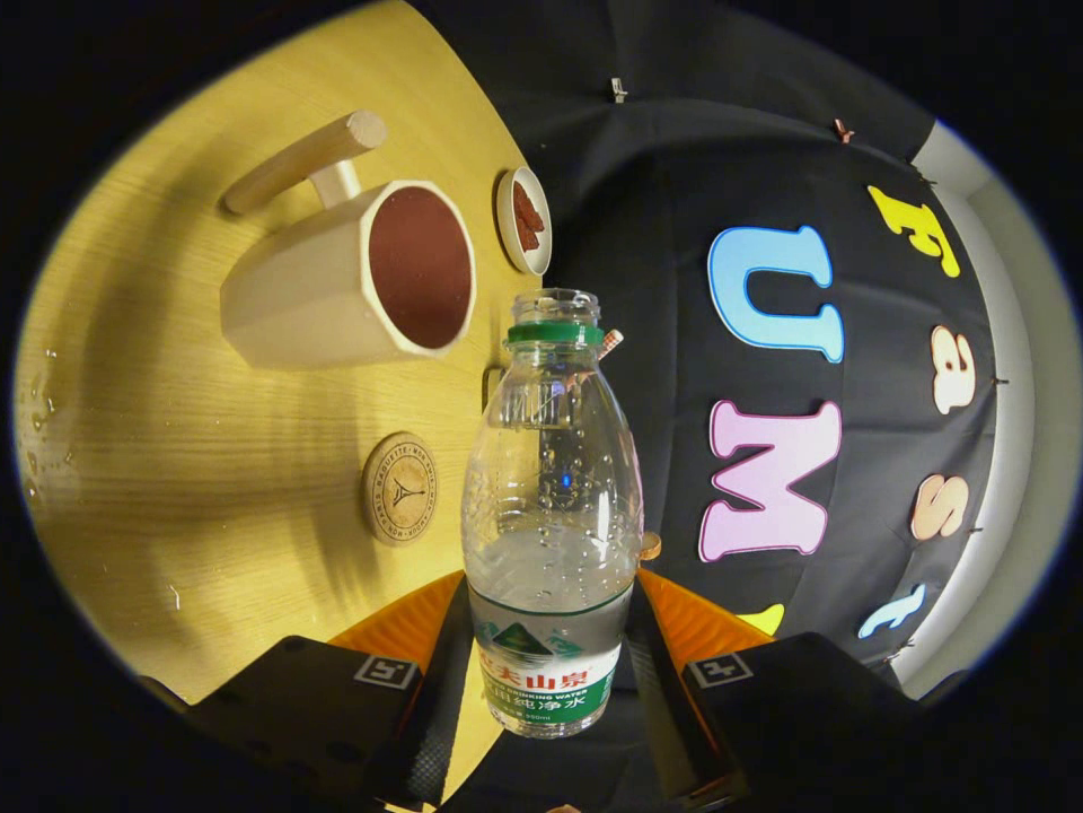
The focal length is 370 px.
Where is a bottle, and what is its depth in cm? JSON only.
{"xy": [551, 481], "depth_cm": 10.0}
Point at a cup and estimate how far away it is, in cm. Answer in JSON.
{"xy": [350, 291], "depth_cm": 8.2}
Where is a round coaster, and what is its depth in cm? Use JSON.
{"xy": [401, 481], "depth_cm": 25.2}
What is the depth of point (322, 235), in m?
0.074
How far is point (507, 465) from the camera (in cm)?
10.3
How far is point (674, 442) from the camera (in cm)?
65.7
